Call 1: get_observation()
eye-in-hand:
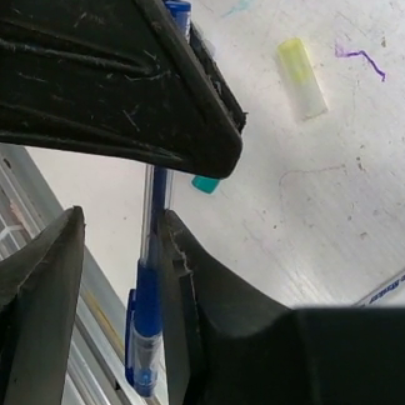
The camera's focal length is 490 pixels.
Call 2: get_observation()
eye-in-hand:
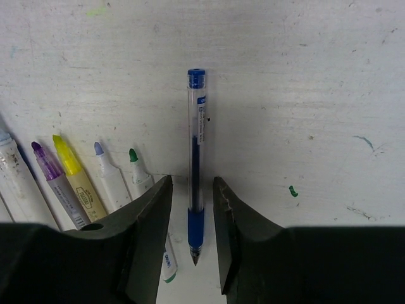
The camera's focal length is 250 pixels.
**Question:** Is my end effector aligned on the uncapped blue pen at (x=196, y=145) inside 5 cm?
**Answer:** yes

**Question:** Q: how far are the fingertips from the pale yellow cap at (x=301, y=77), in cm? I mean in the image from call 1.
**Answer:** about 14.2 cm

